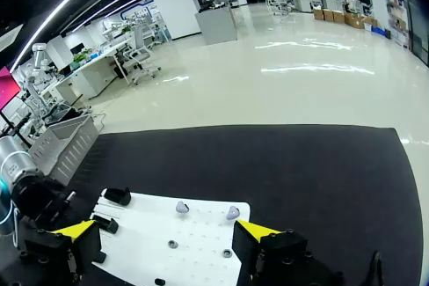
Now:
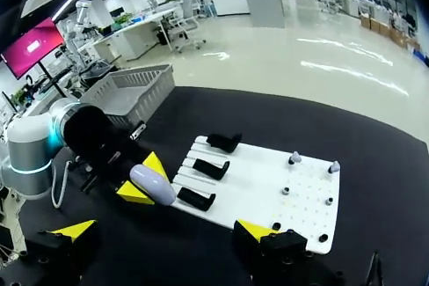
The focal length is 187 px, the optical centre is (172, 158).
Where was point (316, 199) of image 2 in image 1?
[212, 250]
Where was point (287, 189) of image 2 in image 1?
[172, 242]
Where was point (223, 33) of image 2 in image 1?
[179, 56]
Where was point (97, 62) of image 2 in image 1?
[58, 104]
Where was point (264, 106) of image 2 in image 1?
[170, 144]
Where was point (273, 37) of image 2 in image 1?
[227, 51]
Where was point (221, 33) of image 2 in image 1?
[177, 56]
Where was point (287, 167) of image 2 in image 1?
[178, 216]
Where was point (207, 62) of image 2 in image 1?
[162, 90]
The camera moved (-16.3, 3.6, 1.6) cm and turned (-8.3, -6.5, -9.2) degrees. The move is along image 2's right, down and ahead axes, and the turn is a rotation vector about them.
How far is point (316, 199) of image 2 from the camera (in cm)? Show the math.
Same point in image 1: (212, 250)
Lens distortion: too large to triangulate
Estimated depth ≈ 22.1 cm
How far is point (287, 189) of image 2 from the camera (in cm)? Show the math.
Same point in image 1: (172, 242)
Lens distortion: too large to triangulate
Estimated depth ≈ 24.8 cm
